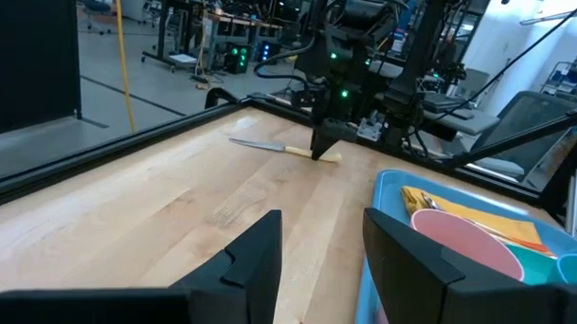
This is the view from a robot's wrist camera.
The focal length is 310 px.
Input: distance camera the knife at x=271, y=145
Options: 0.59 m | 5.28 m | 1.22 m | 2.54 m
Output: 0.59 m
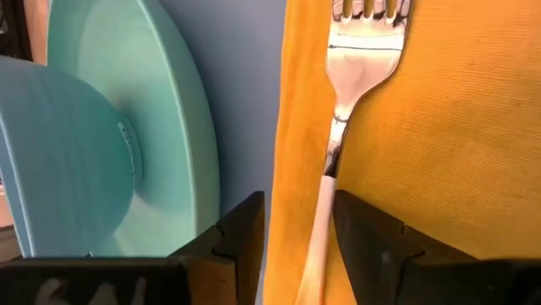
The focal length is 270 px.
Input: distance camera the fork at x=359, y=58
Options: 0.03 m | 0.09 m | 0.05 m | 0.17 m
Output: 0.09 m
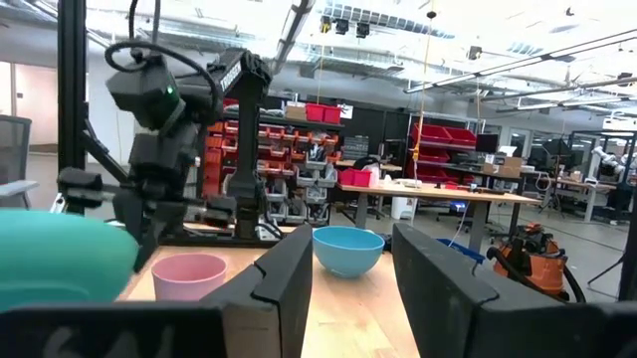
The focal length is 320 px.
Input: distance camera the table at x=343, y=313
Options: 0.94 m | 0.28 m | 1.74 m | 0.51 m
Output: 0.51 m
